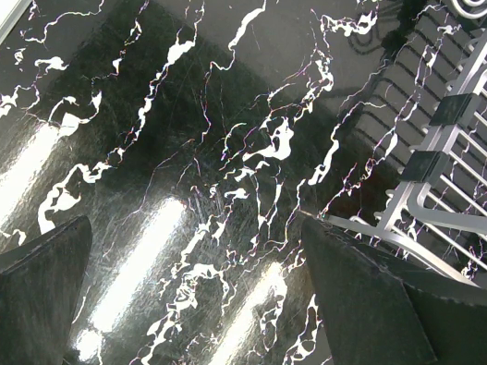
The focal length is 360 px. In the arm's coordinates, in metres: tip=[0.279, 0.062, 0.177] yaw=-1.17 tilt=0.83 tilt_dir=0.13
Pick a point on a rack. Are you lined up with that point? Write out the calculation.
Rack: pixel (461, 166)
Where the gripper would land if lowered straight down: (145, 187)
Error right in the image ≈ 0.358 m
Error up in the image ≈ 0.020 m
Image right, in the arm's axes = (cos(yaw), sin(yaw)) = (cos(-1.17), sin(-1.17)) = (0.390, -0.921)
Image up, in the arm's axes = (-sin(yaw), cos(yaw)) = (0.921, 0.390)
Move = error right × image right + error up × image up = 0.358 × (0.390, -0.921) + 0.020 × (0.921, 0.390) = (0.158, -0.322) m
Goal = tip + move = (0.279, 0.062) + (0.158, -0.322) = (0.437, -0.260) m
Length of the move = √(0.158² + (-0.322)²) = 0.359 m
Lined up (within 0.02 m)? 0.359 ≥ 0.02, so no
